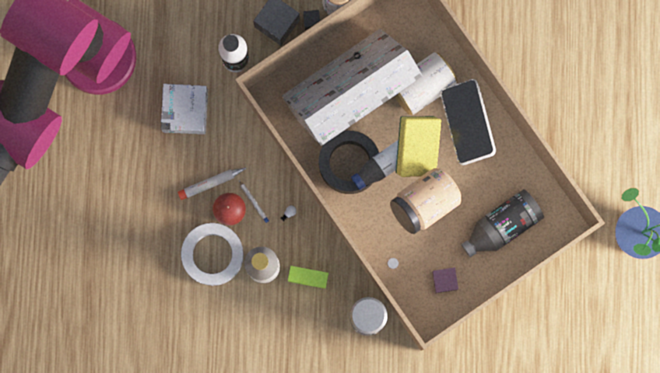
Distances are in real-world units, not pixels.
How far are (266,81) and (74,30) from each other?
0.57 metres

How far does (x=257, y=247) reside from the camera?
316.4 centimetres

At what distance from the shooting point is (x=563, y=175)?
10.437 ft

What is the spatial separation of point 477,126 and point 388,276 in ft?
1.07

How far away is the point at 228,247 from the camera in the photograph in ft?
10.74

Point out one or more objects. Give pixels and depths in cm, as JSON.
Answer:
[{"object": "can", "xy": [426, 84], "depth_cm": 323.1}]

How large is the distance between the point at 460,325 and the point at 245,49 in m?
0.65

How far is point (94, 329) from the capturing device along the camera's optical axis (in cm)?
325.7

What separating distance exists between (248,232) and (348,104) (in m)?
0.32

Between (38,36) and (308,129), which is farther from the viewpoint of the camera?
(308,129)

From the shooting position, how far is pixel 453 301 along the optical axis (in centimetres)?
325.8

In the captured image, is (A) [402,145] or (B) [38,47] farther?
(A) [402,145]

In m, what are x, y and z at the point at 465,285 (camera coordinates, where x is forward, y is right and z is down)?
(3.261, 0.253, 0.186)

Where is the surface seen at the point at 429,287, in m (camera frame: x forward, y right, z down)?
(3.261, 0.186, 0.190)

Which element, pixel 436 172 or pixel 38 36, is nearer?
pixel 38 36

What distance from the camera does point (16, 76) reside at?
114.10 inches

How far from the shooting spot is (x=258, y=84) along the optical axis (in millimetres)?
3306

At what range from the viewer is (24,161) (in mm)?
2967
